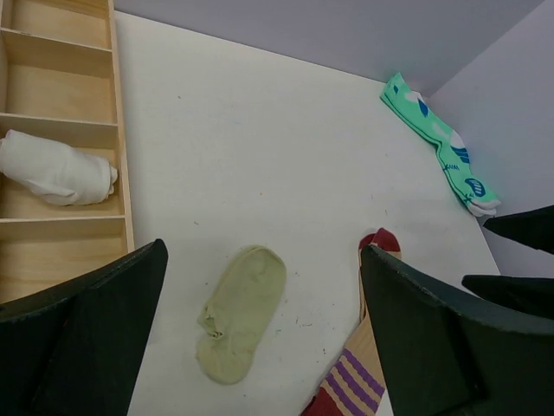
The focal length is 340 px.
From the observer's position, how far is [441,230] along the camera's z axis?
0.64 metres

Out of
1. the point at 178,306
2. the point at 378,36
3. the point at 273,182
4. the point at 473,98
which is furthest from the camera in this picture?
the point at 473,98

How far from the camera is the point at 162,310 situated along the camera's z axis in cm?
35.6

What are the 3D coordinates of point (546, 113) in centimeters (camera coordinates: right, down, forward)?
(52.2, -18.5, 64.6)

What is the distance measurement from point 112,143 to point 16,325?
1.202 ft

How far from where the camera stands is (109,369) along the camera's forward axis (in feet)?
0.33

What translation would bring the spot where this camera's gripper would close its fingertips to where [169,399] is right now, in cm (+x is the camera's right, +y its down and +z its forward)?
(-9.7, 16.6, 17.6)

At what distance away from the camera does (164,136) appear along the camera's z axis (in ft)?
1.46

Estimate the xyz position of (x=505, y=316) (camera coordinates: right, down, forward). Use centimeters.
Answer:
(5.0, 2.3, 7.3)

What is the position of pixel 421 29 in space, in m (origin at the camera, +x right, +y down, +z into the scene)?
(0.283, -0.350, 0.652)

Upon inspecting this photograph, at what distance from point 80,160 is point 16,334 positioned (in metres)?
0.31

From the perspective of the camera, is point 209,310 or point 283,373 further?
point 283,373

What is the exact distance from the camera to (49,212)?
1.119 ft

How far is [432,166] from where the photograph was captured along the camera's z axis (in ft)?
2.35

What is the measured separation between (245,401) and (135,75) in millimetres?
434

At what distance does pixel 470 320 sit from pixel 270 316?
0.36 metres

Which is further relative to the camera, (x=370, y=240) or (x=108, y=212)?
(x=370, y=240)

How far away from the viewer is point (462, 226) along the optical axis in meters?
0.68

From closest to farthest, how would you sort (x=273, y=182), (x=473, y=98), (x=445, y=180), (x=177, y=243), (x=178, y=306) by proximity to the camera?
(x=178, y=306) < (x=177, y=243) < (x=273, y=182) < (x=445, y=180) < (x=473, y=98)

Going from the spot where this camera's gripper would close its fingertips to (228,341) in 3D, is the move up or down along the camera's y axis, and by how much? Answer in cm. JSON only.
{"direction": "down", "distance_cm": 12.4}

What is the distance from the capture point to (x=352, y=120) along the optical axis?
2.147 feet

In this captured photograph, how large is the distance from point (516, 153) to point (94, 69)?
30.56 inches

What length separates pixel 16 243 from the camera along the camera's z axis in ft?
1.04

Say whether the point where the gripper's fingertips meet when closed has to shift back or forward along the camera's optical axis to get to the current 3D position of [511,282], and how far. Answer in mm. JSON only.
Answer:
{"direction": "forward", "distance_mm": 136}

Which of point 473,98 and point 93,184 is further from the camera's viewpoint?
point 473,98

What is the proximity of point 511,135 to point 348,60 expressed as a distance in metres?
0.38

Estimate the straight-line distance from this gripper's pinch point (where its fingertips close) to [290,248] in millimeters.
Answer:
318
